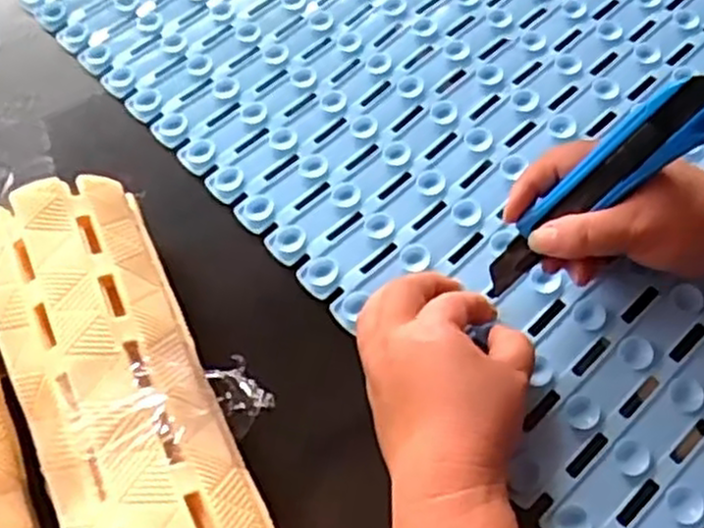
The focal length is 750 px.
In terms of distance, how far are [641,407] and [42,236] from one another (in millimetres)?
363

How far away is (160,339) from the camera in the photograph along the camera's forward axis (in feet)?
1.46

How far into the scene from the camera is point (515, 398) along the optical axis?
394 mm

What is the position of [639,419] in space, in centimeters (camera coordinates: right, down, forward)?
(16.7, 9.1, 42.4)

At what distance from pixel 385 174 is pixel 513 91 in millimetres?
124

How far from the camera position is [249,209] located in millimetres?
563

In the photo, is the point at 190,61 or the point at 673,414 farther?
the point at 190,61

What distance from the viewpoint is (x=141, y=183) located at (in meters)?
0.60

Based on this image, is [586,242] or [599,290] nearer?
[586,242]

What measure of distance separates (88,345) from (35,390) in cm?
3.6

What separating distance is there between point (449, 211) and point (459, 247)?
0.103 feet

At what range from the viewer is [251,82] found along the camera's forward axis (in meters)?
0.64

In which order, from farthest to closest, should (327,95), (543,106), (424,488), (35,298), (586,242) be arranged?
1. (327,95)
2. (543,106)
3. (35,298)
4. (586,242)
5. (424,488)

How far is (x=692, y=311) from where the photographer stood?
44.6cm

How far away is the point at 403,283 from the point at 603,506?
0.17m

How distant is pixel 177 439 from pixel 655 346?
0.28 m

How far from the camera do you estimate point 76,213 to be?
48.1cm

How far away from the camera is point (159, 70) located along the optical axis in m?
0.66

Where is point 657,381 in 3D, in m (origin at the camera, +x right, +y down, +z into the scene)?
(0.181, 0.070, 0.431)

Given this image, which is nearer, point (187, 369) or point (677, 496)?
point (677, 496)

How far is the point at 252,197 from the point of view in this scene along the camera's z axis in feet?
1.86

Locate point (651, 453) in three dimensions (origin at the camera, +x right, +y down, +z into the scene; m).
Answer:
(0.169, 0.108, 0.413)

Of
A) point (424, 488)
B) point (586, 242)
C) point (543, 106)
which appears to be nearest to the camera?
point (424, 488)
